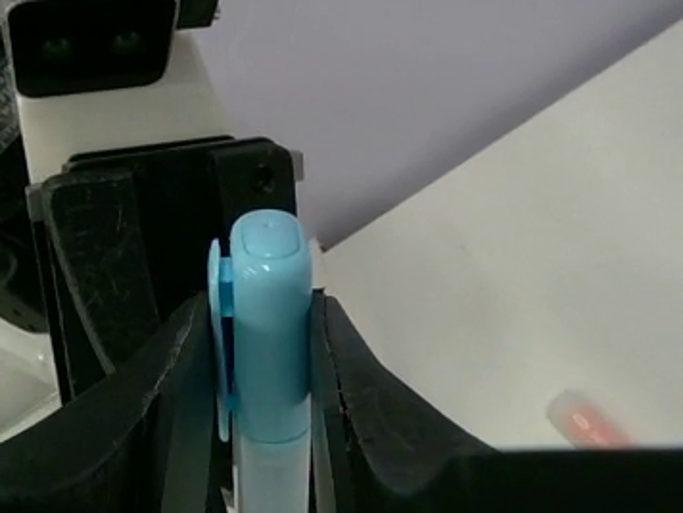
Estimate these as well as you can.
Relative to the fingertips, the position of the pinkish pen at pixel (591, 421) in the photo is lower.
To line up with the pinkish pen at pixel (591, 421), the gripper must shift right.
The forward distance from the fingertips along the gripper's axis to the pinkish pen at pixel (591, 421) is 11.2 cm.
